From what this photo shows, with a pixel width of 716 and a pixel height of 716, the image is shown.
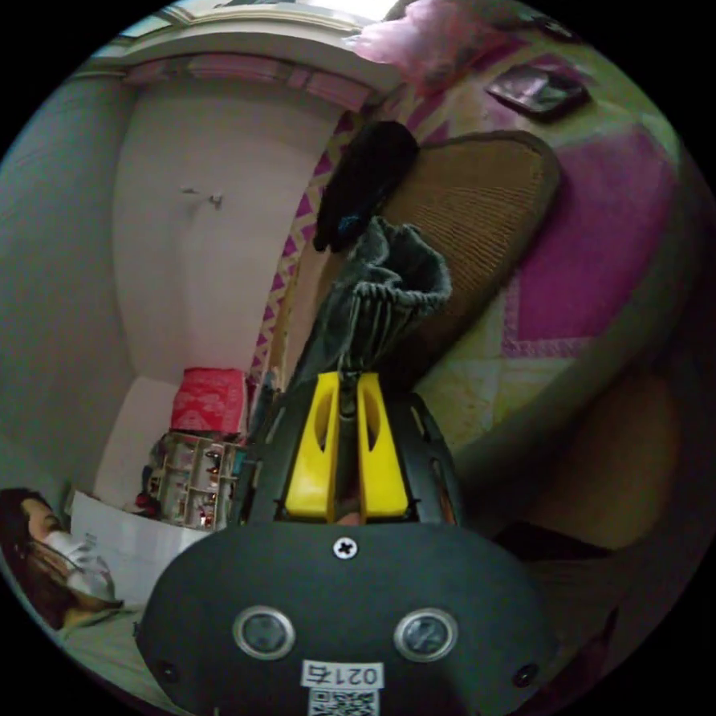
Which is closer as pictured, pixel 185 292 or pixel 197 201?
pixel 197 201

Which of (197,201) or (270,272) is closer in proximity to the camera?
(197,201)

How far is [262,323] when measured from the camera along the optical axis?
8.482ft

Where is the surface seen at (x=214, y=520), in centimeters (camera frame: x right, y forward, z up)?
(-185.3, 208.1, -207.4)

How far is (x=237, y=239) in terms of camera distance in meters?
1.856

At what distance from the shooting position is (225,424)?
2633 millimetres

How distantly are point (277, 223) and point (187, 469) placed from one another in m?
3.217

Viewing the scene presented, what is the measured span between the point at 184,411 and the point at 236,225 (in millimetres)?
2483

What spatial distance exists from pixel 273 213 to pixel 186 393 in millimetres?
2658

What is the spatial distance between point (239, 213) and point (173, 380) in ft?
9.327

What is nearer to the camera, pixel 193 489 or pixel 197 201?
pixel 197 201

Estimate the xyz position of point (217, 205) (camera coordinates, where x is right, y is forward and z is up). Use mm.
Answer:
(-1264, 1564, 1419)

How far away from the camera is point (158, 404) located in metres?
2.619

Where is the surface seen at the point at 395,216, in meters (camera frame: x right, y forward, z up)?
(0.082, 0.433, 0.305)

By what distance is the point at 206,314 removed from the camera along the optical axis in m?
2.346

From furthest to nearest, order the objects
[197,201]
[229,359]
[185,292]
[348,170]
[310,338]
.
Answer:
[229,359]
[185,292]
[197,201]
[310,338]
[348,170]

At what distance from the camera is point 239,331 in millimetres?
2615

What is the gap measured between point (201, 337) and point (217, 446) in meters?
1.533

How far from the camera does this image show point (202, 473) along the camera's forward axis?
94.99 inches

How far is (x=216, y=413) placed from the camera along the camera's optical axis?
2.661 metres

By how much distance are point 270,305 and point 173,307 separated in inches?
48.73

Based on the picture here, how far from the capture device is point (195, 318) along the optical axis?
91.89 inches

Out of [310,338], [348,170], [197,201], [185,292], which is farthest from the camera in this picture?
[185,292]
